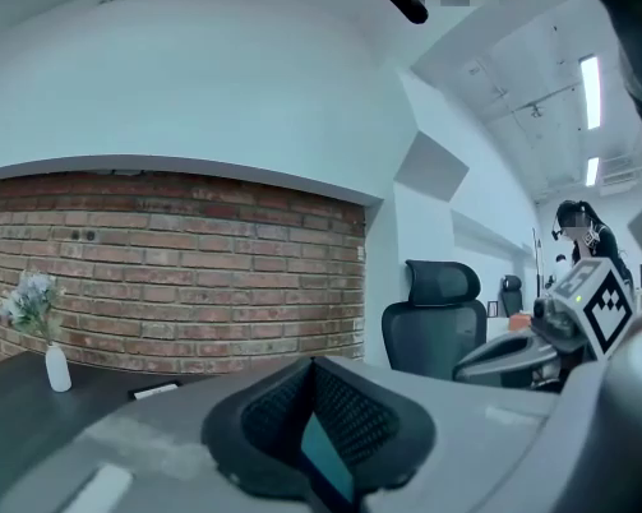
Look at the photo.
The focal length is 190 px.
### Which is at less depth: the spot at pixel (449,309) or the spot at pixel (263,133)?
spot at pixel (263,133)

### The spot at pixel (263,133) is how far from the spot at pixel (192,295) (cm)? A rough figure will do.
58

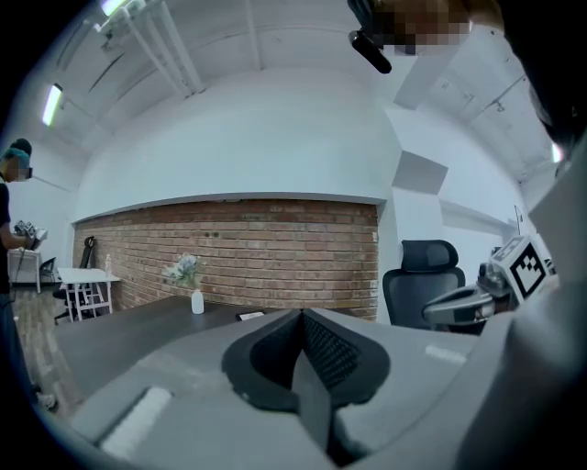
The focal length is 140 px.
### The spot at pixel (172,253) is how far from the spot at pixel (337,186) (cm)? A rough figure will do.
121

